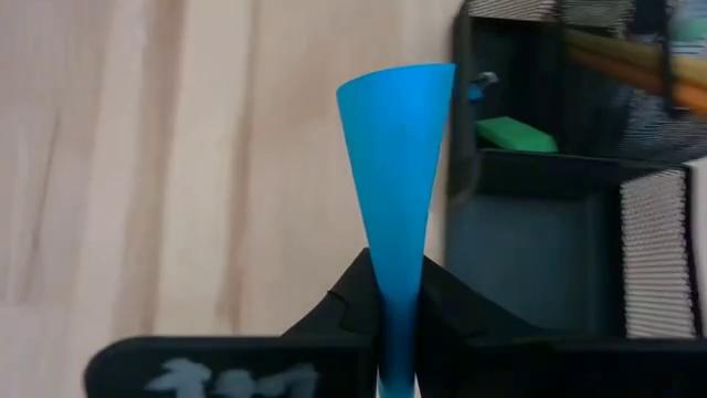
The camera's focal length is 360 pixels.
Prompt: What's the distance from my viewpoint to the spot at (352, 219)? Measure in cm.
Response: 21.2 cm.

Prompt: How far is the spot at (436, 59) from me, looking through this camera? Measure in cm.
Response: 22.8 cm.

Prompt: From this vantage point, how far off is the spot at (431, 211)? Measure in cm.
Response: 21.3 cm.

